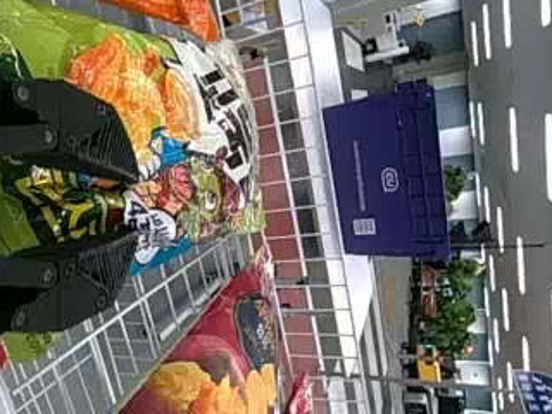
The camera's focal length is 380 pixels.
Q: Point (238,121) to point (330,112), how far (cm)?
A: 91.8 cm
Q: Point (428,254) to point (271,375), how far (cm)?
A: 97.9 cm
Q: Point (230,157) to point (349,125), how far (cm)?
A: 93.1 cm
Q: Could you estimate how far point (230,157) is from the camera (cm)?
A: 26.5 cm
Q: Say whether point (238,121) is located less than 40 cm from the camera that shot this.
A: Yes
